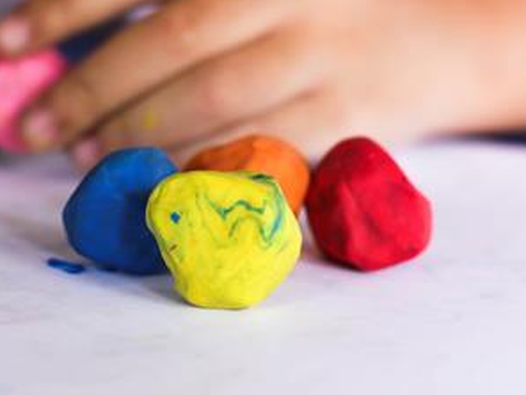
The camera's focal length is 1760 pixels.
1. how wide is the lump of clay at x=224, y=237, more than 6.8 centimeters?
no
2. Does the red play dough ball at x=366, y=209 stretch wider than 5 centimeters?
no
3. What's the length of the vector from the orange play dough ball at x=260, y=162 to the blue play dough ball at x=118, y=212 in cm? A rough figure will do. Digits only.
4
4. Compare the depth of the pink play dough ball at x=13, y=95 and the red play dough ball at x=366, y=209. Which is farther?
pink play dough ball
